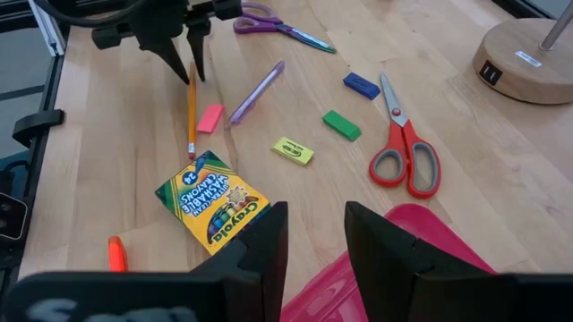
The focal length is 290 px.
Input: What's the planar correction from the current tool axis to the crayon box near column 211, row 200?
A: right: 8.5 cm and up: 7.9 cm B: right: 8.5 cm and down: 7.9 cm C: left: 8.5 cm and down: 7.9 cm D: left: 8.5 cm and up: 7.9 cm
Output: C
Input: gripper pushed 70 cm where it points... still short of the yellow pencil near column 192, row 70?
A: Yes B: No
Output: B
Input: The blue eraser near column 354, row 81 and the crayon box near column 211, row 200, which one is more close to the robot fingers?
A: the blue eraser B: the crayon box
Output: B
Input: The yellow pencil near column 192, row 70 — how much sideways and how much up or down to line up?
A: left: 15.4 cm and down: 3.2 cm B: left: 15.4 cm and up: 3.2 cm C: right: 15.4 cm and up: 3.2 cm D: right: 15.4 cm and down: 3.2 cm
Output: B
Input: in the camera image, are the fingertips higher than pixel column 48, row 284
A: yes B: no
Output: A
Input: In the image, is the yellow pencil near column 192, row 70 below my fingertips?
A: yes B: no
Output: B
